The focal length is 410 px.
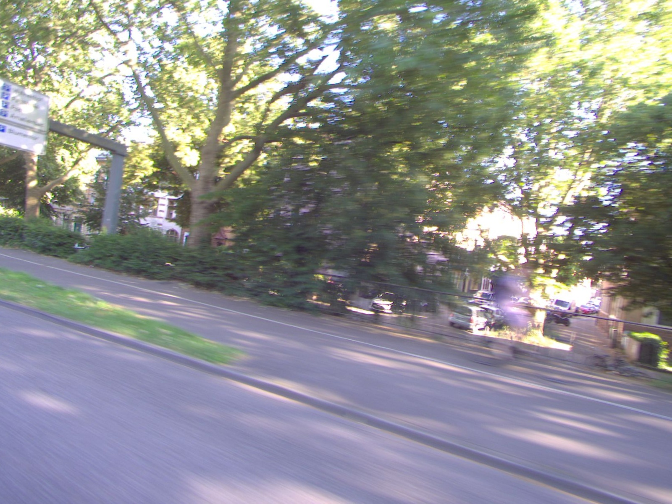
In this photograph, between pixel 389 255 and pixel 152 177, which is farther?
pixel 152 177

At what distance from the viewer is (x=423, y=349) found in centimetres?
775

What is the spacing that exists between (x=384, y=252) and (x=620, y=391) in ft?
16.7

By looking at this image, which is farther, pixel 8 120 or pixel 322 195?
pixel 8 120

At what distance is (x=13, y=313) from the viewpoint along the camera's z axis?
726 centimetres

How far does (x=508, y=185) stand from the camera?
11.2 m

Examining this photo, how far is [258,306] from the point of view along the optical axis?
421 inches

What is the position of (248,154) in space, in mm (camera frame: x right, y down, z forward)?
(-2745, -2908, 12996)

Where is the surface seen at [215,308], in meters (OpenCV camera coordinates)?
(-2.80, 1.26, 9.60)

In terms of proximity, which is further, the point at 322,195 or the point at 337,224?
the point at 322,195

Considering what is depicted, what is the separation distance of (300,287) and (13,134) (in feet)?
32.5

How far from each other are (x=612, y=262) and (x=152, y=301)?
1499 centimetres

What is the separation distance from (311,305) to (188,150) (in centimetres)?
1933

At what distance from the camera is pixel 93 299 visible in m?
8.39

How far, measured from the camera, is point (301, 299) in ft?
35.5

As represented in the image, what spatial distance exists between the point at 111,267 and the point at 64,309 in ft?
24.5

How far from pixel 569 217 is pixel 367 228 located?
13.4 metres

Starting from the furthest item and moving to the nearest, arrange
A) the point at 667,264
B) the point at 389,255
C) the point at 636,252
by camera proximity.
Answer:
the point at 667,264 → the point at 636,252 → the point at 389,255

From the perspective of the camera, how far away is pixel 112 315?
23.3 feet

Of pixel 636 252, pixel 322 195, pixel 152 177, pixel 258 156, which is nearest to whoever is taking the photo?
pixel 322 195

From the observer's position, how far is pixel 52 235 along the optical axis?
17.4 metres

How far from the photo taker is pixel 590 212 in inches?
715

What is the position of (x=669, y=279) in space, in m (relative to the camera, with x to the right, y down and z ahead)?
(13.85, 1.12, 17.22)
